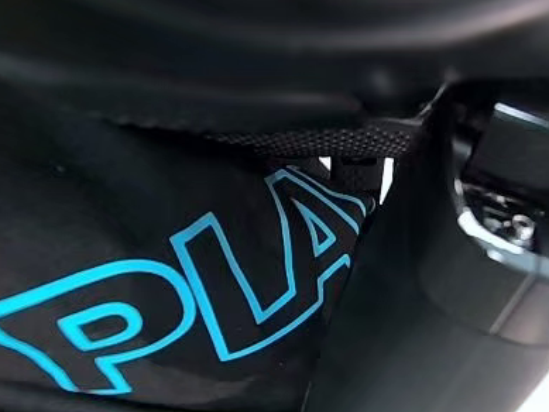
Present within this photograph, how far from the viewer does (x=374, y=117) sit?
6.5 centimetres

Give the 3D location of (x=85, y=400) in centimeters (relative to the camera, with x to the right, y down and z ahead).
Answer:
(-3.7, 3.8, 8.8)

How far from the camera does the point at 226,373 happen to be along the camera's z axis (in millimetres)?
91

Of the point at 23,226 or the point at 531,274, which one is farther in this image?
the point at 23,226

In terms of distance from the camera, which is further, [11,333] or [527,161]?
[11,333]

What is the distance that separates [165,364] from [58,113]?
0.164 ft

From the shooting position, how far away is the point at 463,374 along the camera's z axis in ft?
0.217

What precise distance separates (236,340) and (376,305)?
3.3cm

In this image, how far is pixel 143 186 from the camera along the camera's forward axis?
83mm

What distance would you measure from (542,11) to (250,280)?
67 millimetres

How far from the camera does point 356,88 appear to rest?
6.1 cm

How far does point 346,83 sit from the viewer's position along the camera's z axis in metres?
0.060

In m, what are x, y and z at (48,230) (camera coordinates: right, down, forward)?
(-0.039, 0.005, 0.082)

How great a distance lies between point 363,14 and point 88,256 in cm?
6.2

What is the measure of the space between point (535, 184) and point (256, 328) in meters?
0.061

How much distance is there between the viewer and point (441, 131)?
66mm

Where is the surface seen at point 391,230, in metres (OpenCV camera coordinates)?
(0.020, 0.004, 0.072)

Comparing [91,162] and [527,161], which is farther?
[91,162]

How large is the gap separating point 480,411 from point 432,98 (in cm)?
5.4

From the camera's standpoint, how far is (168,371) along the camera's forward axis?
0.289 feet

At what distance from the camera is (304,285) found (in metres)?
0.094
